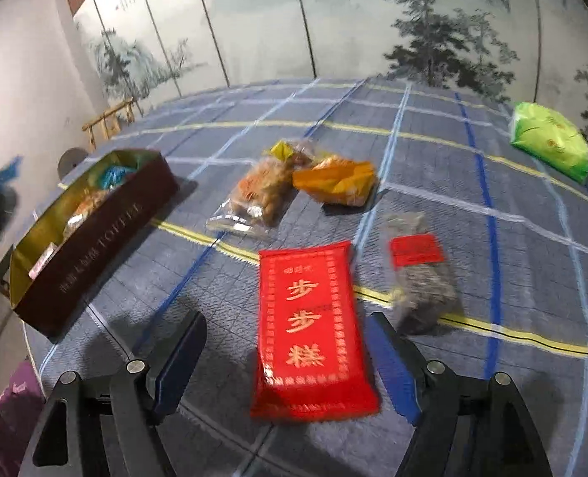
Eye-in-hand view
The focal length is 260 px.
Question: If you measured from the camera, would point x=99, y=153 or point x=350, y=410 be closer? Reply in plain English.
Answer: Point x=350, y=410 is closest.

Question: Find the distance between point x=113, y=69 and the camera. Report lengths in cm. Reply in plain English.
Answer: Close to 133.3 centimeters.

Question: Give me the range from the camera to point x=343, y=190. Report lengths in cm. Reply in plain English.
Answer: About 18.5 centimeters from the camera.

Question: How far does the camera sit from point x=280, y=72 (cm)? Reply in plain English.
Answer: Around 103.2 centimeters.

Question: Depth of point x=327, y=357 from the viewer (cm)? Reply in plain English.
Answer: Its depth is about 11.6 centimeters.

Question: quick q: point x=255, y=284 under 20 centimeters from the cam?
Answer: Yes.

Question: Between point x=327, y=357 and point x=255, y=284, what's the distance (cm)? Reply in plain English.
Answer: The distance is about 7.2 centimeters.

